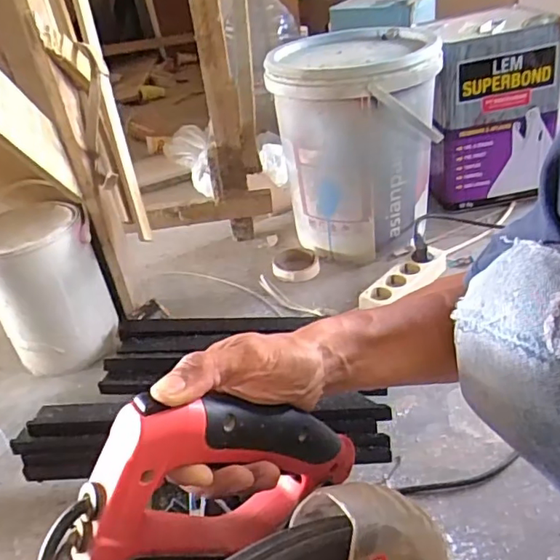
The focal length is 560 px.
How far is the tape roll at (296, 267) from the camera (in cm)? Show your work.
Endpoints: (272, 265), (320, 265)
True size ~ 9.5 cm
Size in the image = 320 - 272 = 48 px
Distance = focal length * true size / size in the image = 560 * 9.5 / 48 = 110.8 cm
